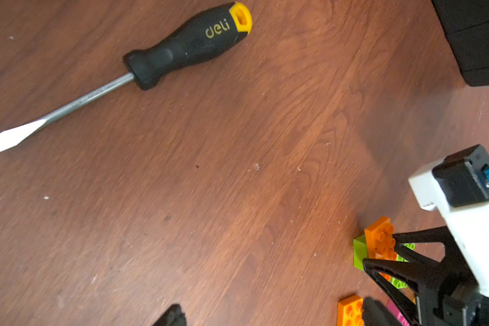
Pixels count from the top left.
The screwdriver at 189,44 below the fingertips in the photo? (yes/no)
No
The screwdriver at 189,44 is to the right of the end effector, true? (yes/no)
No
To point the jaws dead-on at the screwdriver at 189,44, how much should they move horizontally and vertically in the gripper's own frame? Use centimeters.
5.7 to the left, 8.2 up
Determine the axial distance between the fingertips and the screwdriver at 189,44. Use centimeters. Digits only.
11.1
